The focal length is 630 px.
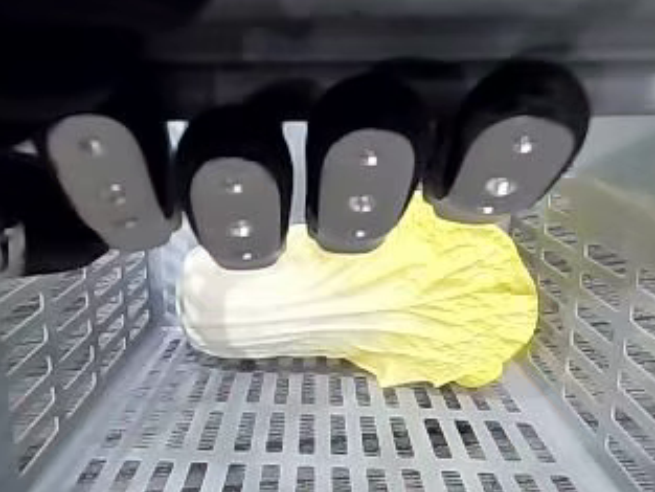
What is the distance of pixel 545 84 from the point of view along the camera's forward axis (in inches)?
3.10

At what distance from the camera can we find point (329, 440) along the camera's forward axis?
288mm

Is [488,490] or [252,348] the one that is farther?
[252,348]

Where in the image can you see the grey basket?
[44,388]

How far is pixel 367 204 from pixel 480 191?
0.015m

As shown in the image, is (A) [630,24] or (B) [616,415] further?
(B) [616,415]

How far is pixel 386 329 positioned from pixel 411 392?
38mm

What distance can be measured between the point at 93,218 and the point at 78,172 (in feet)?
0.034

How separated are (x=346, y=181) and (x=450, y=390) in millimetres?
287

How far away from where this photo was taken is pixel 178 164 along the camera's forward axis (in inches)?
3.33

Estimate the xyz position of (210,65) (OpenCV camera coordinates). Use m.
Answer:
(-0.015, -0.022, 0.078)

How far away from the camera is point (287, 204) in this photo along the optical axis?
93 mm

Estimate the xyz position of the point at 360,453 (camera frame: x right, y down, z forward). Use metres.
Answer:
(0.015, 0.094, 0.288)

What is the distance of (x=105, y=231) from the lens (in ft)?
0.298

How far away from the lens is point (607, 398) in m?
0.277

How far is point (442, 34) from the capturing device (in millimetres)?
76

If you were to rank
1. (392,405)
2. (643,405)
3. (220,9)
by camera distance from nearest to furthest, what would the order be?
(220,9) → (643,405) → (392,405)

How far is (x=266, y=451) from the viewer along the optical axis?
28.0 centimetres
